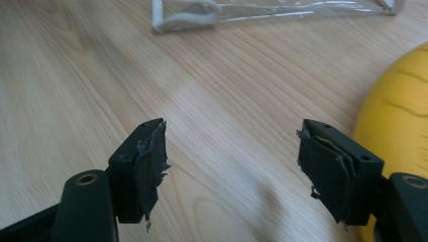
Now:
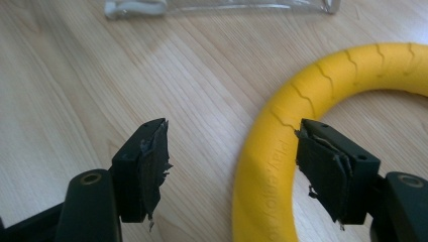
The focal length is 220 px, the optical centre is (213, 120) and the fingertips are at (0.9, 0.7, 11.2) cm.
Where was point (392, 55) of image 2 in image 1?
out of view
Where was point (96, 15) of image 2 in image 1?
[142, 31]
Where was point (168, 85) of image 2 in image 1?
[231, 93]
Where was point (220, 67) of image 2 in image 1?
[287, 71]
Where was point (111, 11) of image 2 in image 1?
[159, 24]
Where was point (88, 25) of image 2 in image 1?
[134, 40]
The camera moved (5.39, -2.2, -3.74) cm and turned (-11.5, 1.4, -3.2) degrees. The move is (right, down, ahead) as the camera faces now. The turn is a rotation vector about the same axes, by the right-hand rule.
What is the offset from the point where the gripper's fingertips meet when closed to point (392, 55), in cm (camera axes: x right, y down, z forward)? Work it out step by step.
In image 1: out of view, so can't triangulate
Depth by eye: about 17.8 cm
Right of the camera = (x - centre x) * depth / focal length = (392 - 213) * 17.8 / 220 = 14.5 cm
Down from the camera = (y - centre y) * depth / focal length = (55 - 120) * 17.8 / 220 = -5.3 cm
From the fingertips = (right, down, depth) - fingertips = (14.5, -5.3, 17.8) - (0.9, 0.7, 11.2) = (13.6, -6.0, 6.6) cm
Between the fingers? no
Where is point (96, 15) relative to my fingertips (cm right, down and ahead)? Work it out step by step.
In image 1: (142, 31)
Lens distortion: small
Without the rotation = (142, 31) rotated by (11.5, -1.4, 3.2) degrees = (135, -32)
Parallax in y = -32 - 15 = -47 px
Pixels from centre = -32 - 120 = -152 px
Depth = (focal length * move down - pixels from centre * move ahead) / parallax = (220 * (-2.2) - (-152) * (-3.74)) / (-47) = (-484 - 568.48) / (-47) = -1052.48 / (-47) = 22.4 cm
Right of the camera: about -12.1 cm
Down from the camera: about -10.8 cm
From the fingertips = (right, down, depth) - fingertips = (-12.1, -10.8, 22.4) - (0.9, 0.7, 11.2) = (-13.0, -11.5, 11.2) cm
Between the fingers? no
